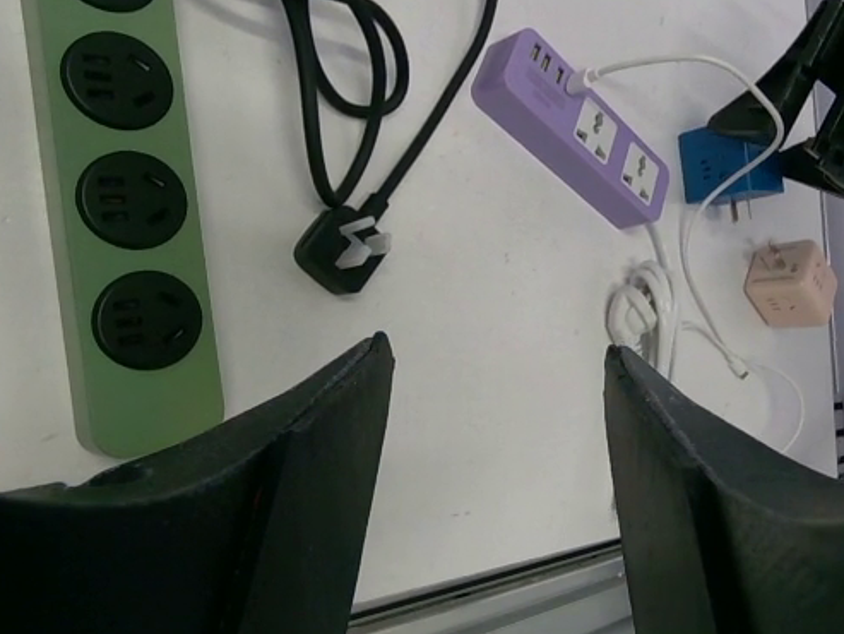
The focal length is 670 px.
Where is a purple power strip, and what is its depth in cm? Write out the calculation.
Position in the image: (572, 134)
Opposite edges: (487, 49), (657, 219)
Span in the image = sqrt((657 - 487)^2 + (219 - 49)^2) = 240 px
Actual span: about 16.2 cm
Depth = focal length * actual span / span in the image = 670 * 16.2 / 240 = 45.2 cm
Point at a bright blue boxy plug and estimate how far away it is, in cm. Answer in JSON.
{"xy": [714, 156], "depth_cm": 53.2}
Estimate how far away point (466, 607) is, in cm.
35.9
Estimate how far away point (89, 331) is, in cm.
23.4
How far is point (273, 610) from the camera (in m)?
0.083
